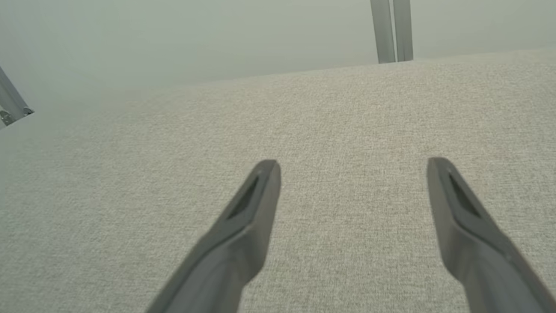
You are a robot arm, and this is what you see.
Is the camera more than 480 millimetres away from the spot at (541, 131)?
Options: Yes | No
Answer: No
Which is closer to where the photo was taken from, the spot at (286, 60) or the spot at (70, 108)?
Options: the spot at (70, 108) | the spot at (286, 60)
Answer: the spot at (70, 108)
Report the depth value at the spot at (313, 156).
Options: 1227 millimetres | 2432 millimetres | 312 millimetres | 619 millimetres
Answer: 312 millimetres
Estimate depth: the spot at (356, 242).
Options: 413 millimetres | 234 millimetres
Answer: 234 millimetres
